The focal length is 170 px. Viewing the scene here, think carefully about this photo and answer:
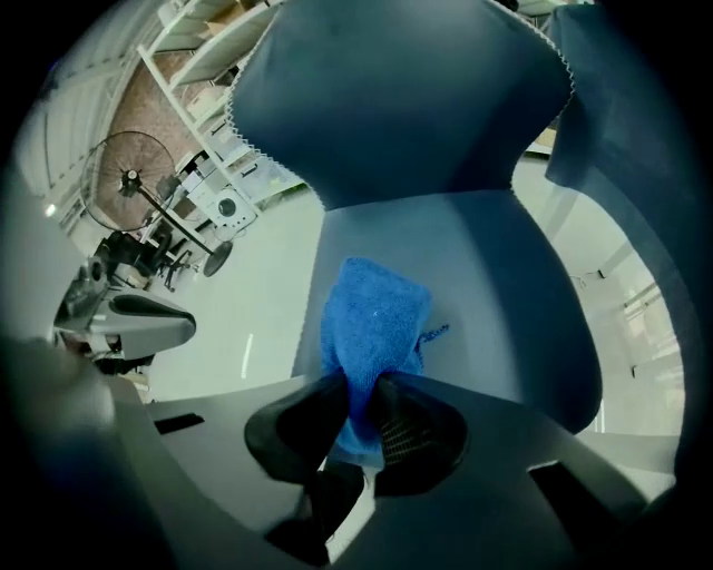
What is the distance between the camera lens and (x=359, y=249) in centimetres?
25.4

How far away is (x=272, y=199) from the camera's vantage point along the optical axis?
156.9 centimetres

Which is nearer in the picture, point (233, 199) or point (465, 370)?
point (465, 370)

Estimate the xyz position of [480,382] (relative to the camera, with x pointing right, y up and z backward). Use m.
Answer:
(0.117, -0.094, -0.129)

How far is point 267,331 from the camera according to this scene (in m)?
0.789

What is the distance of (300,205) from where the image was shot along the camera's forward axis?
1.301 metres

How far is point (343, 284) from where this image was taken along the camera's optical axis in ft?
0.400

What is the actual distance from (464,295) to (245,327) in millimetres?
1047

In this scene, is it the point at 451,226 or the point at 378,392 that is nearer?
the point at 378,392

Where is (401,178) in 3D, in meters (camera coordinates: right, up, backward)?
(0.070, 0.181, -0.251)

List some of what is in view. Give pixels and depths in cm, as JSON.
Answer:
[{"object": "blue cloth", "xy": [373, 316], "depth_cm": 10.6}, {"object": "chair seat", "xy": [502, 278], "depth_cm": 16.7}]

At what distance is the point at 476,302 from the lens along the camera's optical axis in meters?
0.166

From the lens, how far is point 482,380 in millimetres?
129

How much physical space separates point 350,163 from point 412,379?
11.50 inches

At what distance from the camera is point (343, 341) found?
10.3cm

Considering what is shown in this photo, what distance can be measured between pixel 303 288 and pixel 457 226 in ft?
2.534

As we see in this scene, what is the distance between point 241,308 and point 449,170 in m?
1.182

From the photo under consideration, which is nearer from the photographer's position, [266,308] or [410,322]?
[410,322]
